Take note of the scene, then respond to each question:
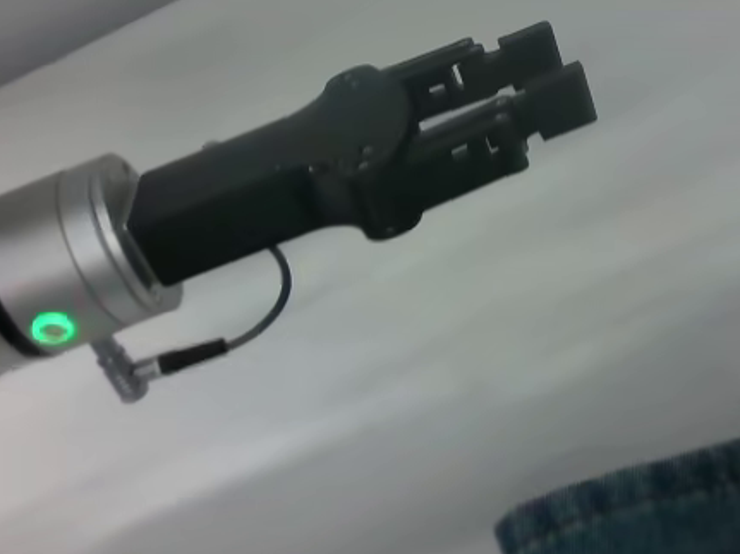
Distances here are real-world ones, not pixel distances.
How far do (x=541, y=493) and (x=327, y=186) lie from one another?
15.7 cm

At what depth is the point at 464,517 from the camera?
1.270ft

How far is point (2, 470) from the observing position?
476mm

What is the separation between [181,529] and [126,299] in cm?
15.7

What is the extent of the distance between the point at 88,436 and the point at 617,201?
10.07 inches

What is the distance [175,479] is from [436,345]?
123 millimetres

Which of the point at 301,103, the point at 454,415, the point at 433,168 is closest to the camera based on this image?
the point at 433,168

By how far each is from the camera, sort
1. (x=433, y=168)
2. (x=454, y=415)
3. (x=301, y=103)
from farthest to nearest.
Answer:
(x=301, y=103) → (x=454, y=415) → (x=433, y=168)

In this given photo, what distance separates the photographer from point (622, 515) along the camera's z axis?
1.175 ft

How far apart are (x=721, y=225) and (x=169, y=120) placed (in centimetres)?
30.9

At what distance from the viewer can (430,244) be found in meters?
0.470

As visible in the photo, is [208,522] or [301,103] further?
[301,103]

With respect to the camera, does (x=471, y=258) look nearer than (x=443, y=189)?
No

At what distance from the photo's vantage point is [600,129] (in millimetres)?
477

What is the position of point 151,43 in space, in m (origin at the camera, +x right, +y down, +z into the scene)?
(-0.131, -0.141, 0.631)

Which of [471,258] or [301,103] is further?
[301,103]

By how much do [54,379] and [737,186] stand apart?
12.64 inches

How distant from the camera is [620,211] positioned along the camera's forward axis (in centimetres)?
44.6

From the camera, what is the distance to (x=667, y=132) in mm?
463

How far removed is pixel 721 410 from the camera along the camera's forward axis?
0.378m

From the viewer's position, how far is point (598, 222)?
44.7 cm

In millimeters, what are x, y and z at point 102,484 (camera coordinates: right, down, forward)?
(-114, 89, 452)

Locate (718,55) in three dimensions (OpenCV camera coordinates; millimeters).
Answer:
(162, -103, 480)
